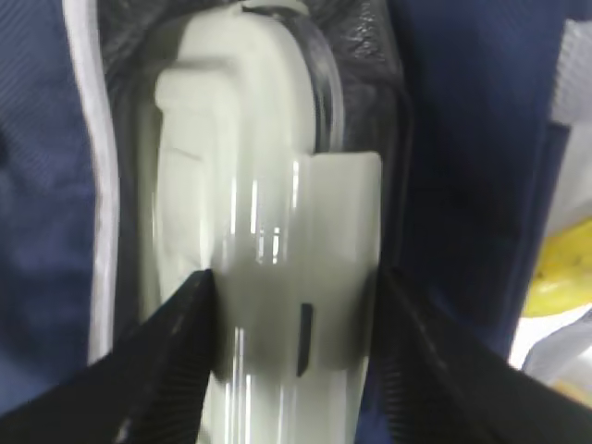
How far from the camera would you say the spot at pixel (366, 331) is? 0.108m
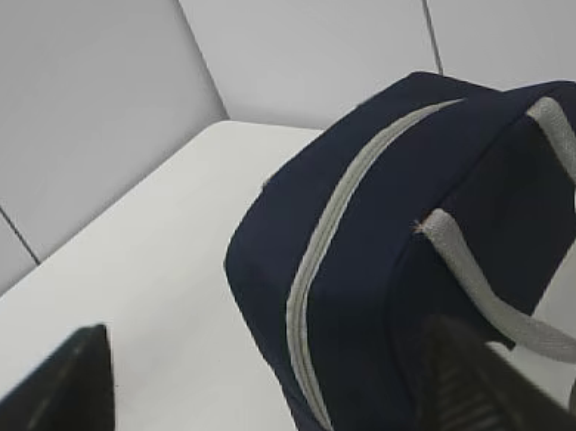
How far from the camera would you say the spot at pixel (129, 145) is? 1.017m
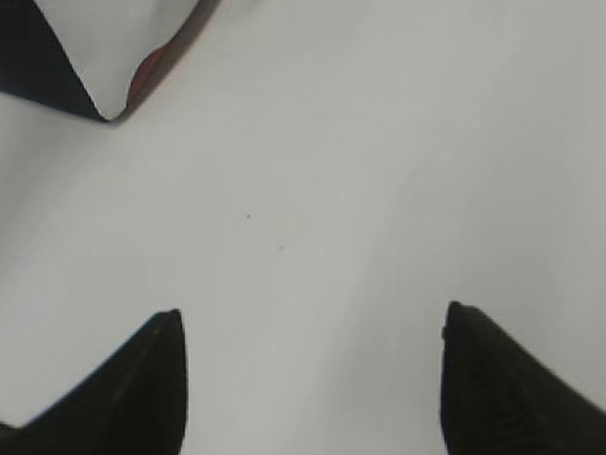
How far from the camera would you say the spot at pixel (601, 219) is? 0.347m
